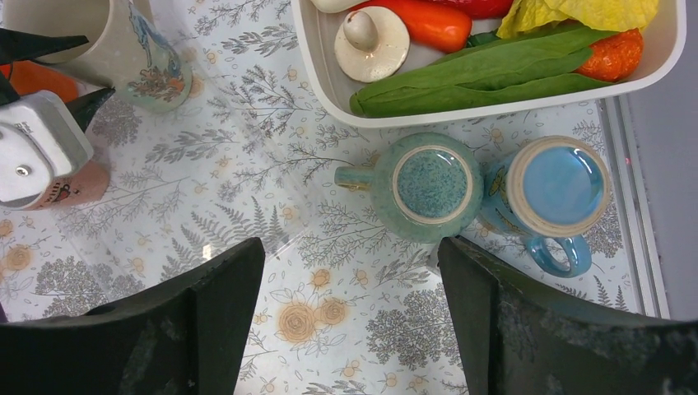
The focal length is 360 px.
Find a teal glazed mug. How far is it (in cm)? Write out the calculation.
Pixel: (422, 181)
Edges: (375, 211), (478, 164)
Span in pixels = √((478 - 375)² + (211 - 164)²) = 113 px
Real span ≈ 10.3 cm
Depth = focal length · real span / span in pixels = 360 · 10.3 / 113 = 32.8 cm
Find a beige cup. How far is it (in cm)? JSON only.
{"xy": [129, 61], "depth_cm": 31.0}
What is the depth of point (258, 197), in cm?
40.8
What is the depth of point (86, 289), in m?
0.406
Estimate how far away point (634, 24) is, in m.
0.314
